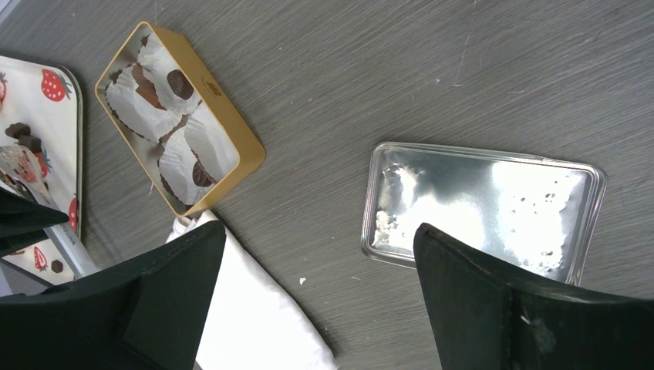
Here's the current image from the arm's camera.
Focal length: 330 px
**Is the gold tin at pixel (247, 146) still farther away than 16 inches along the line the tool tip is pointing?**
No

**In which lateral direction, left or right, does the silver lid sit relative to the gripper?**
Right

**How far does the hand need to go straight ahead to be even with the folded white cloth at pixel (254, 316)?**
2.2 inches

**how far sideways is the folded white cloth from the tool tip**
Left: 3.1 inches

**For the gold tin, what's the left/right correction for the gripper?**
Left: 3.0 inches

**Please estimate how far the silver lid lies ahead of the gripper tips along its pointing axis.**
4.3 inches

